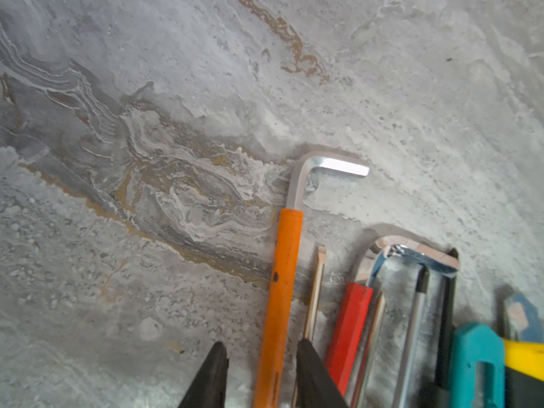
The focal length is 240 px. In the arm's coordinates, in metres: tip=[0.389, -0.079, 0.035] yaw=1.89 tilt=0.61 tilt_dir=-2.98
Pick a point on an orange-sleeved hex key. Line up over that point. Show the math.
Orange-sleeved hex key: at (281, 293)
Going straight down, the gripper lands at: (253, 336)
Gap right in the picture ≈ 0.013 m
Gap up in the picture ≈ 0.020 m
Picture right, in the arm's axes = (cos(yaw), sin(yaw)) = (cos(1.89), sin(1.89)) = (-0.314, 0.949)
Picture up, in the arm's axes = (-sin(yaw), cos(yaw)) = (-0.949, -0.314)
Move = gap right · picture right + gap up · picture up = 0.013 · (-0.314, 0.949) + 0.020 · (-0.949, -0.314) = (-0.023, 0.006) m
New position = tip + move = (0.389, -0.079) + (-0.023, 0.006) = (0.366, -0.073) m
Distance to move = √((-0.023)² + 0.006²) = 0.024 m
Lined up before moving (within 0.02 m)? 0.024 ≥ 0.02, so no
